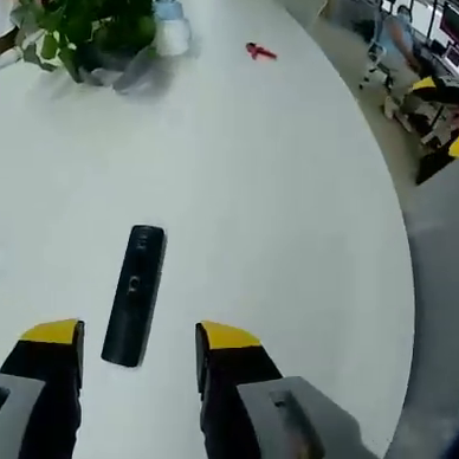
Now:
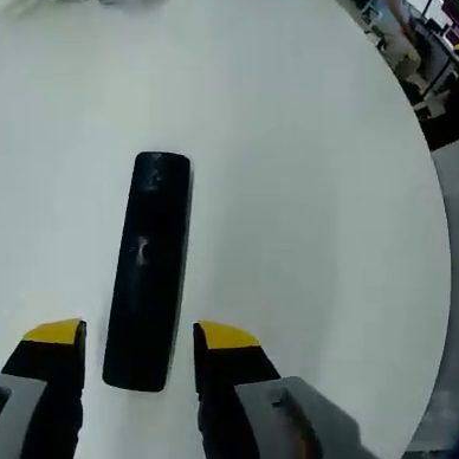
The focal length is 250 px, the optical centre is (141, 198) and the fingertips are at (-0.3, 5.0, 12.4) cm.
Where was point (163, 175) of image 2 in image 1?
[148, 240]
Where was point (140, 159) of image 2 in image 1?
[134, 228]
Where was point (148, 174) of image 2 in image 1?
[138, 239]
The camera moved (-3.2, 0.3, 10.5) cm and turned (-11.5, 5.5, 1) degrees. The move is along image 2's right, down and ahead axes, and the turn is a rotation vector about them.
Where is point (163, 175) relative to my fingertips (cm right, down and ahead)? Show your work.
Same point in image 1: (148, 240)
Lens distortion: small
Without the rotation = (148, 240) rotated by (11.5, -5.5, -1) degrees = (124, 190)
Shift in x = 124 - 163 = -39 px
Pixels from centre = 124 - 141 = -17 px
Depth = (focal length · move right - pixels from centre · move ahead) / shift = (250 · (-3.2) - (-17) · 10.5) / (-39) = (-800 - (-178.5)) / (-39) = -621.5 / (-39) = 15.9 cm
Right of the camera = (x - centre x) · depth / focal length = (163 - 141) · 15.9 / 250 = 1.4 cm
Down from the camera = (y - centre y) · depth / focal length = (175 - 198) · 15.9 / 250 = -1.5 cm
Offset = (right, down, depth) - fingertips = (1.4, -1.5, 15.9) - (-0.3, 5.0, 12.4) = (1.7, -6.5, 3.5) cm
Would the fingertips close on that exact spot? no
